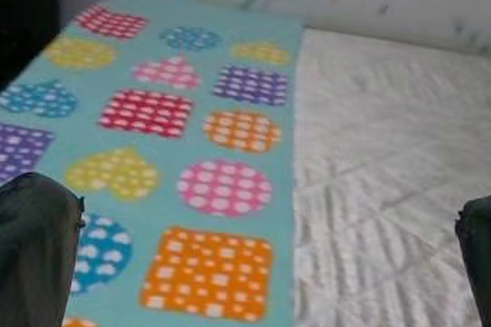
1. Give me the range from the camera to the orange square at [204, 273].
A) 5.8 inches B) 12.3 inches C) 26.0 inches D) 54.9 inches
C
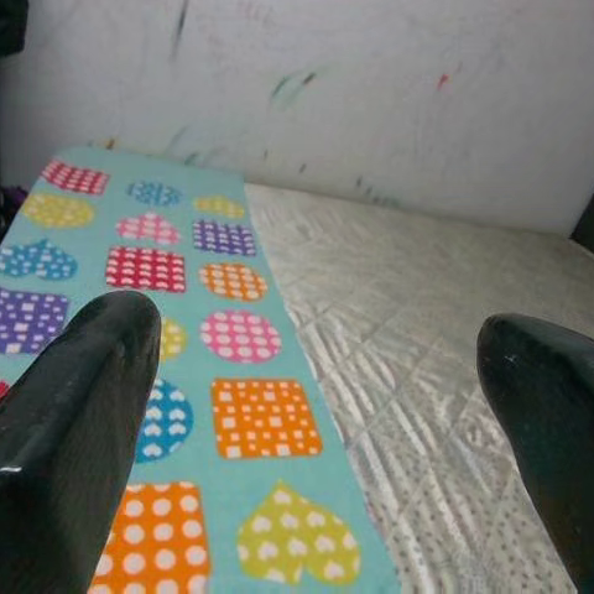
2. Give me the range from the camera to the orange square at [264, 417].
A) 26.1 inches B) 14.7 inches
A
